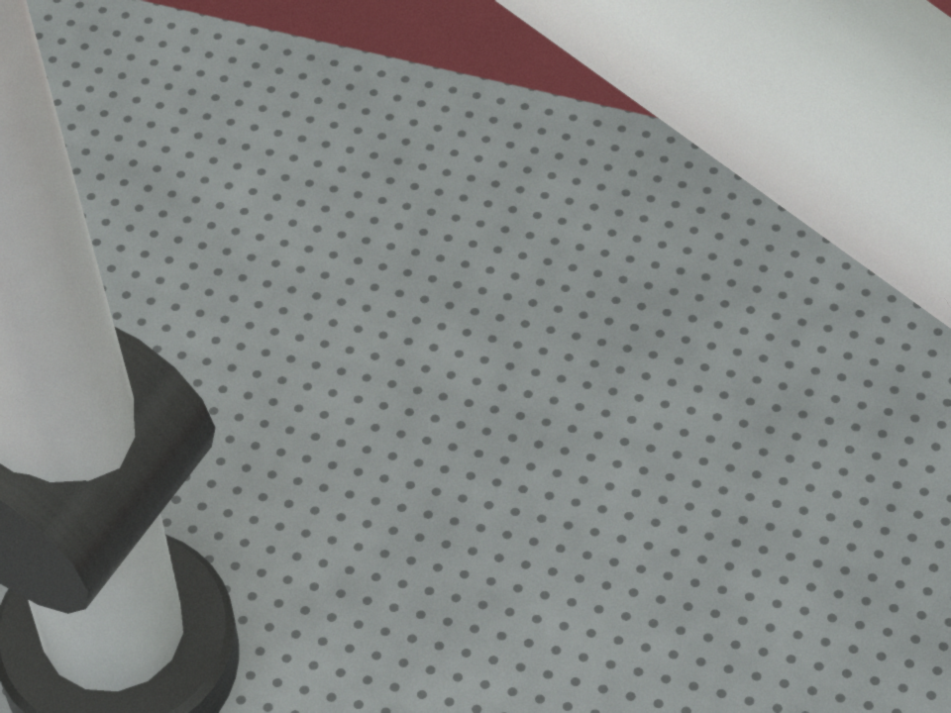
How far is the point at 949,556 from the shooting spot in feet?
4.88

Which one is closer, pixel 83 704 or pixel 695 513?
pixel 83 704

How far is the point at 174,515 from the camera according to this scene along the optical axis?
1510 millimetres

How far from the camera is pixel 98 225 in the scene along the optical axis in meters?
1.61

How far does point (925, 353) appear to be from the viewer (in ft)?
5.10

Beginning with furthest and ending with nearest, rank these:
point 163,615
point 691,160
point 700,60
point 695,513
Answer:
point 691,160 → point 695,513 → point 163,615 → point 700,60

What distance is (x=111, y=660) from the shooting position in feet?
4.56

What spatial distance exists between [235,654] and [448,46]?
4.905 ft

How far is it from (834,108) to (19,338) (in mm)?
484

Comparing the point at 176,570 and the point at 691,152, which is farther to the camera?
the point at 691,152

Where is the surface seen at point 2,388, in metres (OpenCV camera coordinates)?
(-0.192, 0.013, 1.199)

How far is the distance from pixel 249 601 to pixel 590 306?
25.0 cm

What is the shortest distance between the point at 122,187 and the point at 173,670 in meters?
0.32

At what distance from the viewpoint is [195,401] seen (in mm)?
1298

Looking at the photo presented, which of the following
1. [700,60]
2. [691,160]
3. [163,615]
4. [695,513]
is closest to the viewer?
[700,60]

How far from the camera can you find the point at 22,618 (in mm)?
1439

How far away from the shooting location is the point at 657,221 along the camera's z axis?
1606 millimetres

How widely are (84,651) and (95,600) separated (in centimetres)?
5.1

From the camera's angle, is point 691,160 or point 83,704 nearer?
point 83,704

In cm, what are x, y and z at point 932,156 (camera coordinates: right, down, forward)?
(12.0, -5.2, 77.5)

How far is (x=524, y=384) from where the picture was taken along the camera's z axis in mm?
1550

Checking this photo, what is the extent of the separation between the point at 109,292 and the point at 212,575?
0.687 feet

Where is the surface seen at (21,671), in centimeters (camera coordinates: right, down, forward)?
(-21.9, 15.2, 142.3)
